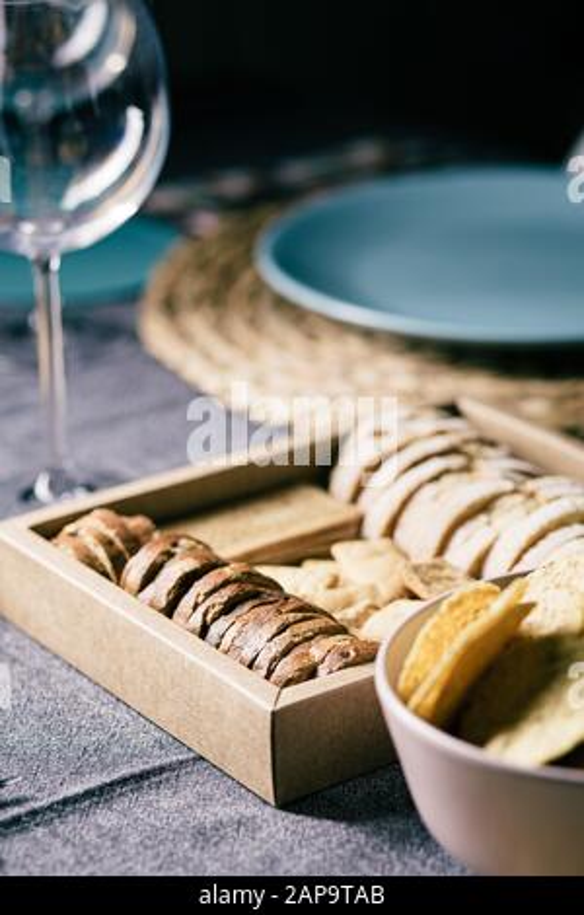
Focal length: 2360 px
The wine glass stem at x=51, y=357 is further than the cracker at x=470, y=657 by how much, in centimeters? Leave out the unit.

30.9

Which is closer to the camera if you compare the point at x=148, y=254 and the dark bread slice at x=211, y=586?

dark bread slice at x=211, y=586

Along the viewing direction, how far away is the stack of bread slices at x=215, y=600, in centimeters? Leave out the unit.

88.7

